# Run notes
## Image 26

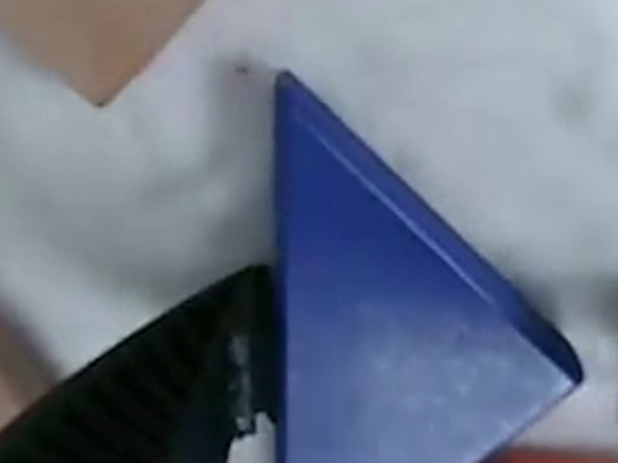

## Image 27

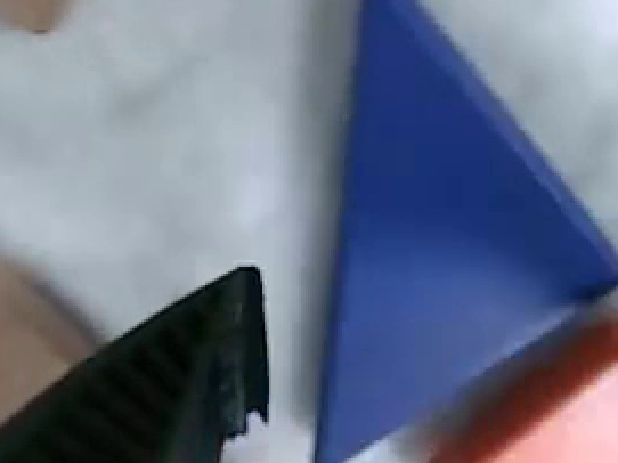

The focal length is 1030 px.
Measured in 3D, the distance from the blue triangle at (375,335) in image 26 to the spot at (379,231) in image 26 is 1.2 cm.
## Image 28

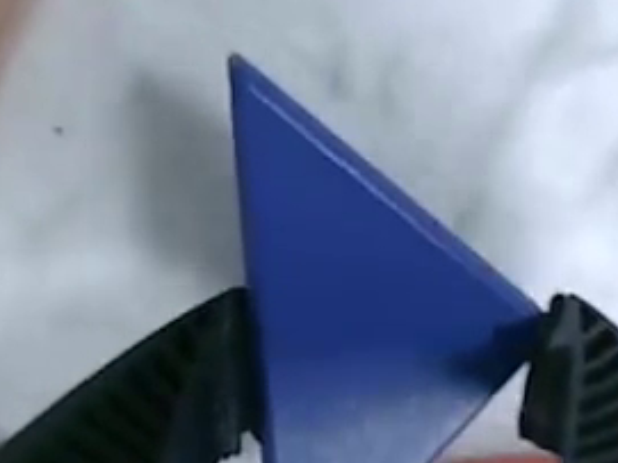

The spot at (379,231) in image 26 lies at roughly 10.9 cm from the camera.
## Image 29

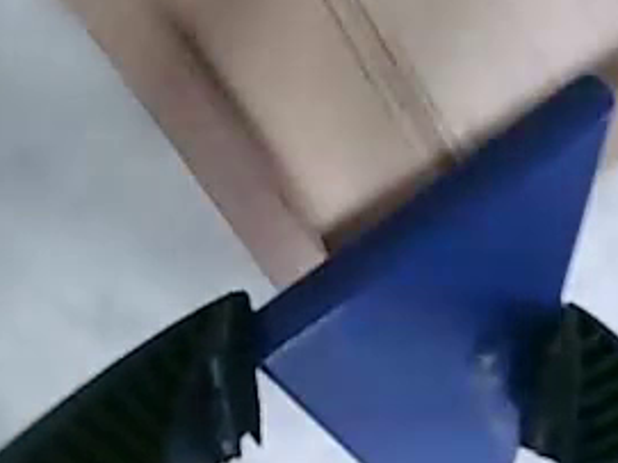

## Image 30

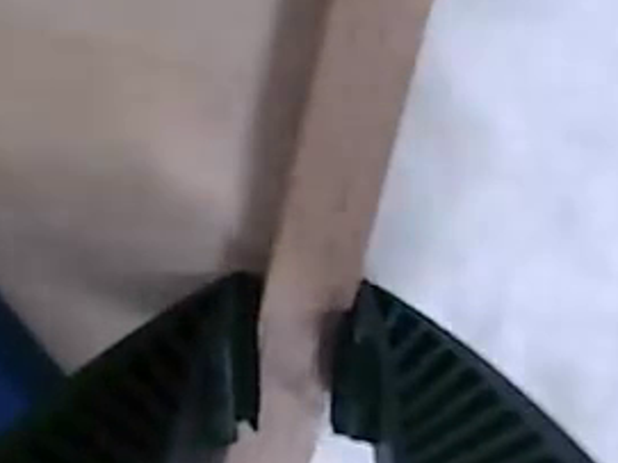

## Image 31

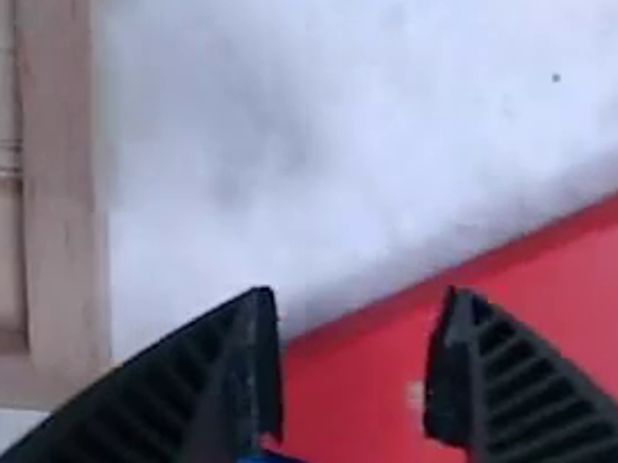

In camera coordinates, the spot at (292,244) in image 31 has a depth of 15.5 cm.
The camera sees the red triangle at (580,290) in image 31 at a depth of 14.7 cm.
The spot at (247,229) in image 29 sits 16.4 cm from the camera.
